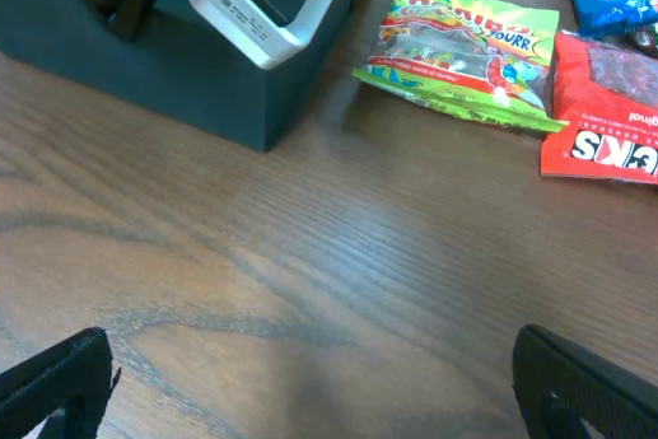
Operator: If this photo were printed on clear film and viewed from the back, would the Oreo packet seen at 616,12 be on the left or right of the Haribo packet seen at 460,57?
Robot: left
Operator: If the arm adds an item to the right end of the row formed by the Oreo packet seen at 616,12 and the Haribo packet seen at 460,57, which one does it go next to, the Haribo packet seen at 460,57 or the Oreo packet seen at 616,12?
Robot: the Oreo packet
